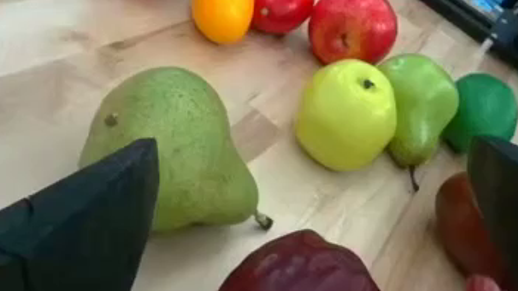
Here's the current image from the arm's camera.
How much does the wrist need to advance for the fingertips to be even with the yellow-green apple near x=346, y=123?
a. 14.1 in
b. 7.5 in

b

How far ahead of your fingertips is the green pear near x=421, y=80, counting only the way the gripper faces?
a. 10.2 in
b. 18.4 in

a

how much do we shift the wrist sideways to center the fingers on the yellow-green apple near x=346, y=123
a. left: 1.5 in
b. right: 1.5 in

b

Need the left-right offset of the green pear near x=421, y=80 wrt the fingertips.
a. left: 4.3 in
b. right: 4.3 in

b

